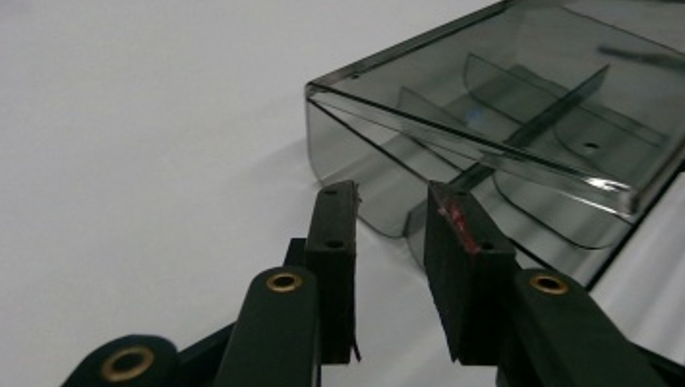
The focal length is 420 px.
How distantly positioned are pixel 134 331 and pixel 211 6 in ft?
0.88

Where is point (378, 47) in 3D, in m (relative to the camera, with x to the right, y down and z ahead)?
(0.025, -0.103, 0.297)

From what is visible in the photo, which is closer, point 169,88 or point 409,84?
point 409,84

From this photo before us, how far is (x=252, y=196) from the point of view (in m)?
0.19

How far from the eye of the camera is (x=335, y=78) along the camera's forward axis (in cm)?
18.0

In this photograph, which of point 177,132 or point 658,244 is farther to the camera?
point 177,132

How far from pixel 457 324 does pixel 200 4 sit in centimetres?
33.4

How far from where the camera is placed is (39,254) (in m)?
0.17

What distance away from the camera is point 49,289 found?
0.16m

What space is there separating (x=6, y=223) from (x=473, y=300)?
0.19 metres

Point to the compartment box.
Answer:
[519,107]

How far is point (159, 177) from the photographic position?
199 mm

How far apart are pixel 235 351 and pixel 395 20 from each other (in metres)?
0.32

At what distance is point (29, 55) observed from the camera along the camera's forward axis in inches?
10.54

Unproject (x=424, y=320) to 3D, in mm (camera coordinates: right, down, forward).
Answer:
(31, 47, 155)

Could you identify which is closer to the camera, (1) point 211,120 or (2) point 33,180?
(2) point 33,180

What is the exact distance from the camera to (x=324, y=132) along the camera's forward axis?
0.17m

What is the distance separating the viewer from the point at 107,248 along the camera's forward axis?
6.69 inches
